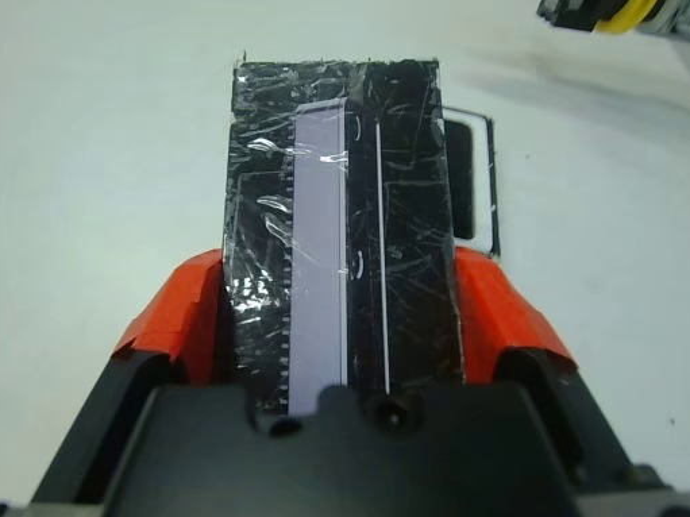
Prompt: Where along the depth axis is the spot at <10, 385>, counting from the camera? I need it in centimeters. Leave out the unit.
Response: 12.4

Prompt: how far between the box at <478, 181> and the lid at <335, 228>
I need it in centimeters. Leave out the unit.
Response: 10.4

Prompt: Are the camera and the box at <478, 181> separated by more than 47 cm?
Response: no

Prompt: i need the depth for the spot at <277, 289>
I need it in centimeters. Leave out the unit.
Response: 11.1

Prompt: From the camera's point of view, is the lid at <335, 228> more than 20 cm away?
Response: no

Prompt: Figure out whether the spot at <38, 77> or the spot at <335, 143> is nearer the camera.
Response: spot at <335, 143>

